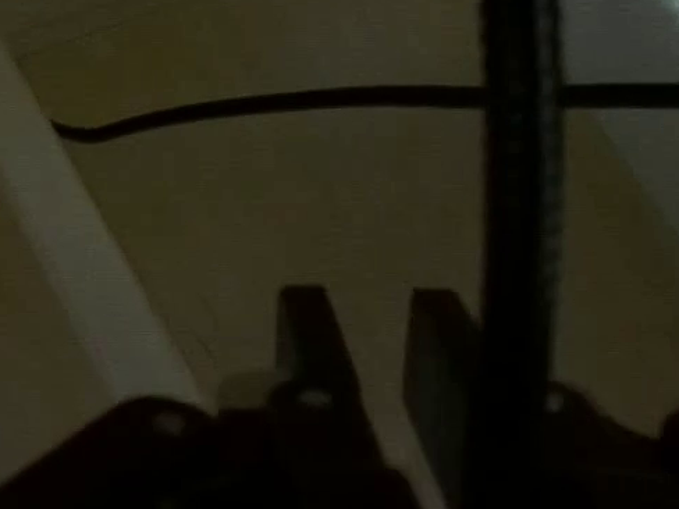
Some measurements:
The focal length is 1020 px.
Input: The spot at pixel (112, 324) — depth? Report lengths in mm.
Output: 219 mm, roughly.
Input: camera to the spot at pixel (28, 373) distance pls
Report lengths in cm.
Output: 26.2 cm, roughly.
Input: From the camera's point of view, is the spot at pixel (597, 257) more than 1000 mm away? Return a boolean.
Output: False
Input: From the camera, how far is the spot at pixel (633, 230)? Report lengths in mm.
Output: Its depth is about 620 mm.
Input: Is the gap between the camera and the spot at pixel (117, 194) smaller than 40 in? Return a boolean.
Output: True
